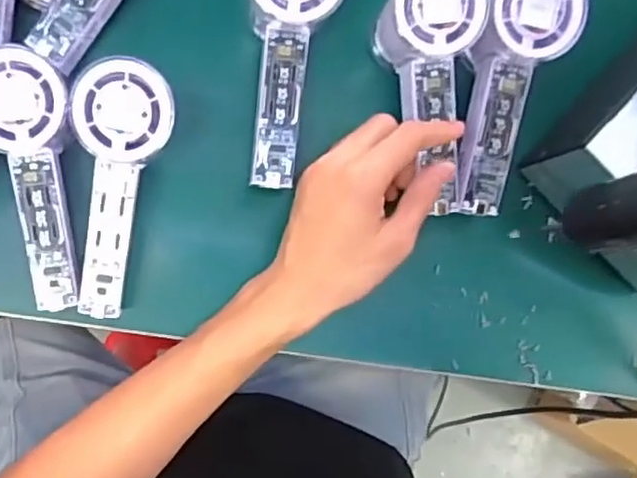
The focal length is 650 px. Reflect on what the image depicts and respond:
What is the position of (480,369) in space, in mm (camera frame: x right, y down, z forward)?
(119, 99, 497)

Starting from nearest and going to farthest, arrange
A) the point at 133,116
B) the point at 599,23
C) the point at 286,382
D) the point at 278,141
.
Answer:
1. the point at 133,116
2. the point at 278,141
3. the point at 599,23
4. the point at 286,382

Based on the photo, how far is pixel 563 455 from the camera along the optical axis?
1.234m

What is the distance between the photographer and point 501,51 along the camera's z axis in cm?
43.7

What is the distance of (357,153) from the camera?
0.397m

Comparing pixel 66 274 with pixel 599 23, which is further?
pixel 599 23

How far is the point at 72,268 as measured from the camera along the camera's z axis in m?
0.384

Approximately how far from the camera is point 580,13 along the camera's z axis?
432 mm

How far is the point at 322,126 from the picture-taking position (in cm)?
53.9

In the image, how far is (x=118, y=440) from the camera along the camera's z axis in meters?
0.357

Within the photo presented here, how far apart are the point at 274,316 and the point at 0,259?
190mm

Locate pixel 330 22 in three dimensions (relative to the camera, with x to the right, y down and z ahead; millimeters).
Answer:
(5, -156, 515)

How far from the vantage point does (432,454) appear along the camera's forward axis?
50.52 inches

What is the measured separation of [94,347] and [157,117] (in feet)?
1.018

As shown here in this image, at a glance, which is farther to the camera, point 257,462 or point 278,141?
point 257,462

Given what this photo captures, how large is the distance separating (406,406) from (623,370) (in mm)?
194

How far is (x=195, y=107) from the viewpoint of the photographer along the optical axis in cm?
47.1

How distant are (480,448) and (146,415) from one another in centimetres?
103.5

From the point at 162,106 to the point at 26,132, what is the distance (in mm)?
79

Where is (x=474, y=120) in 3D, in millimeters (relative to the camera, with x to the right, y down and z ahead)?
(96, -72, 446)

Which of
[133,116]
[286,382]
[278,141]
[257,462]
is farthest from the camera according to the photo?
[286,382]

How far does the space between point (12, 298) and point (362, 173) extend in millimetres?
245
